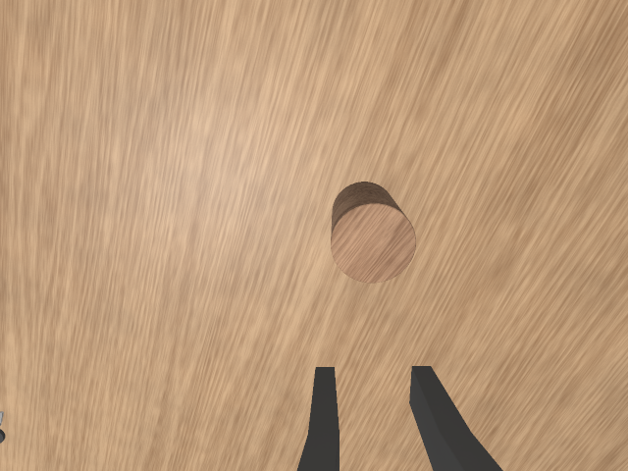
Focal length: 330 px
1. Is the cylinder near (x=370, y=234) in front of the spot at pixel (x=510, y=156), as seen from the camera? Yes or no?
Yes.
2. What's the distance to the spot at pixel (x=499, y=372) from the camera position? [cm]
About 30.7 cm.
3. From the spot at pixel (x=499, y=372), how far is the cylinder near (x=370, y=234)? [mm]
About 220 mm.
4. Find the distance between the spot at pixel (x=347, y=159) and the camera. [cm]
About 25.4 cm.
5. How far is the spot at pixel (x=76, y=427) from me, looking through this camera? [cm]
About 36.4 cm.
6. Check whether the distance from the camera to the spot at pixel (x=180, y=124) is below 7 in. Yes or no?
No.
